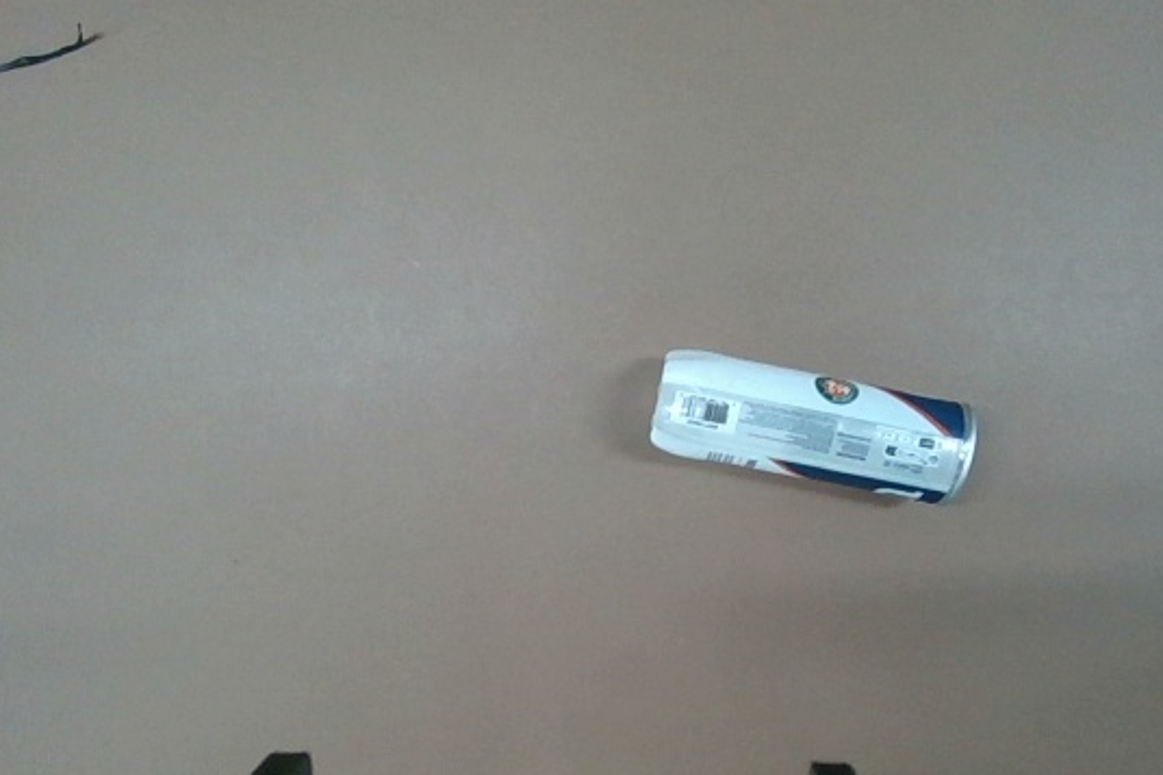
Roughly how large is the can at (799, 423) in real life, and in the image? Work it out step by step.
Physical size ~ 21.4 cm
Edges: (659, 397), (972, 457)
Size in pixels = sqrt((972 - 659)**2 + (457 - 397)**2) = 319 px
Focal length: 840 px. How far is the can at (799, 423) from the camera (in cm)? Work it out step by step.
Distance from the camera = focal length * physical size / size in pixels = 840 * 21.4 / 319 = 56.4 cm
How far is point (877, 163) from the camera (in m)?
0.610
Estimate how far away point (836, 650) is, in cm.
65.3
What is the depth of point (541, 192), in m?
0.618
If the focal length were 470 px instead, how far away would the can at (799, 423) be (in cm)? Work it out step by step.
Distance from the camera = focal length * physical size / size in pixels = 470 * 21.4 / 319 = 31.5 cm
